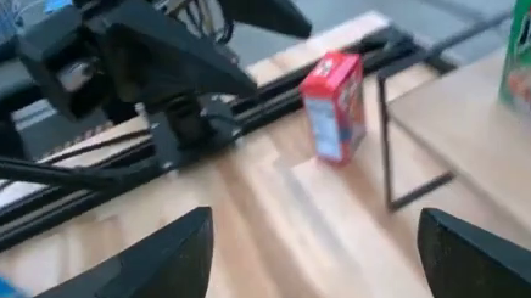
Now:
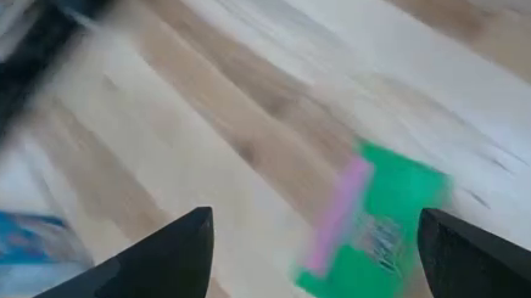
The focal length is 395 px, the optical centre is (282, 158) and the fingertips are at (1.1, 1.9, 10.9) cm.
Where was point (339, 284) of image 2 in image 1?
out of view
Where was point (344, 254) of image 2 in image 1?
out of view
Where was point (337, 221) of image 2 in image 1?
out of view
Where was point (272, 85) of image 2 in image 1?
[294, 285]
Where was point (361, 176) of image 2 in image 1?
out of view
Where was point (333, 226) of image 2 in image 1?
out of view
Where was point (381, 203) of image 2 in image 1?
out of view
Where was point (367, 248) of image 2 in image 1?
out of view
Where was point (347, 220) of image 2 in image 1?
out of view
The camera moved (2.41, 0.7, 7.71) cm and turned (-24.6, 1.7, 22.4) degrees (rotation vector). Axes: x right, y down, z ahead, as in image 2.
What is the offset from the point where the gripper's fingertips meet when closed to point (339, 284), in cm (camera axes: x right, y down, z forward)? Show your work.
Match in image 1: out of view, so can't triangulate
Depth by eye ≈ 16.7 cm
Right of the camera = (x − centre x) × depth ÷ focal length = (339 − 282) × 16.7 ÷ 395 = 2.4 cm
Down from the camera = (y − centre y) × depth ÷ focal length = (284 − 158) × 16.7 ÷ 395 = 5.3 cm
Offset = (right, down, depth) − fingertips = (2.4, 5.3, 16.7) − (1.1, 1.9, 10.9) = (1.3, 3.4, 5.8) cm
Between the fingers? no
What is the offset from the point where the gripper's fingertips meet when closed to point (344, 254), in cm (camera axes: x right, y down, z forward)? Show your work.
Match in image 1: out of view, so can't triangulate
Depth by eye ≈ 16.8 cm
Right of the camera = (x − centre x) × depth ÷ focal length = (344 − 282) × 16.8 ÷ 395 = 2.6 cm
Down from the camera = (y − centre y) × depth ÷ focal length = (254 − 158) × 16.8 ÷ 395 = 4.1 cm
Offset = (right, down, depth) − fingertips = (2.6, 4.1, 16.8) − (1.1, 1.9, 10.9) = (1.5, 2.2, 5.9) cm
Between the fingers? no
